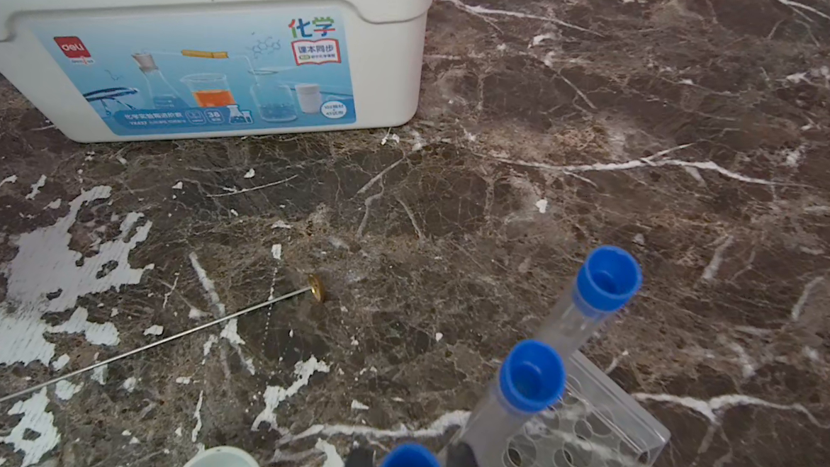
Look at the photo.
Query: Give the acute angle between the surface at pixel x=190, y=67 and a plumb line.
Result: 5°.
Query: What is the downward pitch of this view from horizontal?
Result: 60°.
